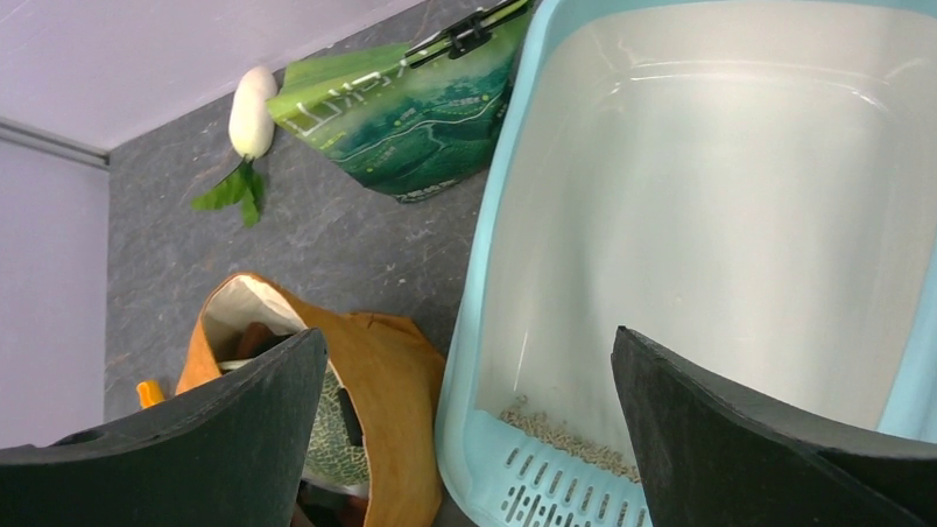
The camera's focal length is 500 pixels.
the bag near (385, 364) camera depth ... 37.6 centimeters
the bag near (385, 364) side-to-side offset ... Left 6.4 centimeters
